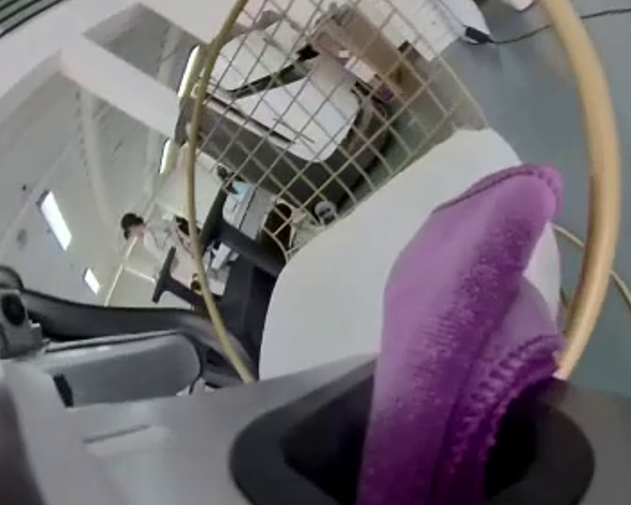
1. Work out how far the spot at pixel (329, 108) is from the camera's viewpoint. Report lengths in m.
1.289
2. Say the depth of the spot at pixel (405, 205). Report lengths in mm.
274
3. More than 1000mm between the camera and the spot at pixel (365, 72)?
yes
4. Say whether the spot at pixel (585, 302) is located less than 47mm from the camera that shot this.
no
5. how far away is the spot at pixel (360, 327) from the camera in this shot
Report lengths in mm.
272
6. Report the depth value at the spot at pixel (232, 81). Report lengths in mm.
1206
